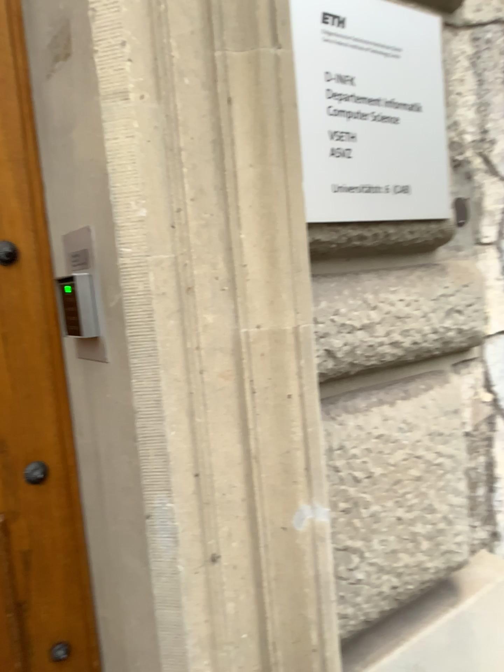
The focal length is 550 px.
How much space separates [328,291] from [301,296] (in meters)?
0.18

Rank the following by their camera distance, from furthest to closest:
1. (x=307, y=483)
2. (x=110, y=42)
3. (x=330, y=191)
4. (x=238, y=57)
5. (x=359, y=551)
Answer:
(x=359, y=551) > (x=330, y=191) > (x=307, y=483) > (x=238, y=57) > (x=110, y=42)

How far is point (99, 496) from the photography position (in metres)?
0.95

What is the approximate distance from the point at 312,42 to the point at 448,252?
570mm

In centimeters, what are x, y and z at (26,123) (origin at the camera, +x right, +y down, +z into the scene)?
(-40, -37, 99)

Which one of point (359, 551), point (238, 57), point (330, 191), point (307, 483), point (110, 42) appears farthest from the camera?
point (359, 551)

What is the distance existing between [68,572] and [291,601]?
18.4 inches

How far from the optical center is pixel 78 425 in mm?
1028

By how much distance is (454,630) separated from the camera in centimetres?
122

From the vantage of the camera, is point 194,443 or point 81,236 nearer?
point 194,443

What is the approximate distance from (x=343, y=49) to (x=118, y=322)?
24.9 inches

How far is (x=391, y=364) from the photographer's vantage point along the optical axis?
119 cm

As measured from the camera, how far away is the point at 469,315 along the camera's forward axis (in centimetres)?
124

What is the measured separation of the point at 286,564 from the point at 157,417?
32cm

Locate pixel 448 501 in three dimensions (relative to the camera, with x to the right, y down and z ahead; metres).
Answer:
(0.43, 0.38, 1.21)

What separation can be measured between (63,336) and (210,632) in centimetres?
53

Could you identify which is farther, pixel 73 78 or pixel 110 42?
pixel 73 78

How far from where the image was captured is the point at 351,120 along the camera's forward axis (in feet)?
3.27

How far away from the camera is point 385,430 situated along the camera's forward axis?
109 centimetres

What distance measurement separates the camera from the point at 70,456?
106 centimetres

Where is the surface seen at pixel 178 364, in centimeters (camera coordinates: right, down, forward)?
(-10, 5, 80)

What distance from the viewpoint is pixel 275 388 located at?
2.78 ft
